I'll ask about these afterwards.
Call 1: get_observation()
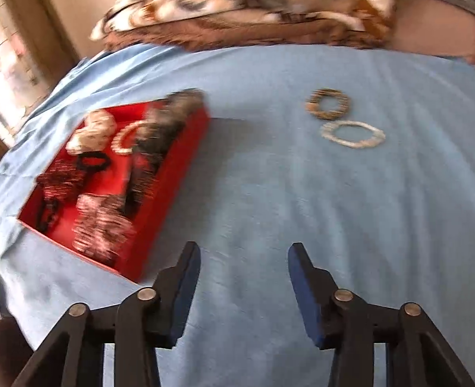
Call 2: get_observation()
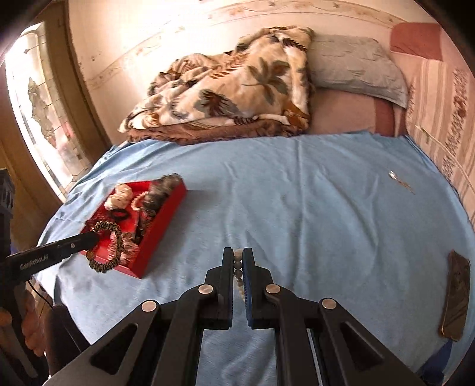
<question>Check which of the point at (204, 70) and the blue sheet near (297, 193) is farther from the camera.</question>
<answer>The point at (204, 70).</answer>
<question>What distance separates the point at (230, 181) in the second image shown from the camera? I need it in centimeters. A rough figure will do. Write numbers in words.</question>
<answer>Forty-one centimetres.</answer>
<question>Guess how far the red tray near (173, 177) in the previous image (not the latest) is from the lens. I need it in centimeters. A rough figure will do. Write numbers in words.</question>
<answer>Twenty-five centimetres.</answer>
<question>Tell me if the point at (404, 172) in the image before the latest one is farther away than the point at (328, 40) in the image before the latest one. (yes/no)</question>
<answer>No.</answer>
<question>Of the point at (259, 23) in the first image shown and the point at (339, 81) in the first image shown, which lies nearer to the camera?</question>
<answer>The point at (339, 81) in the first image shown.</answer>
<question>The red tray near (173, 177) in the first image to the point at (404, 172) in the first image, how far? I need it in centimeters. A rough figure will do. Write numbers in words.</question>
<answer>Twenty-five centimetres.</answer>
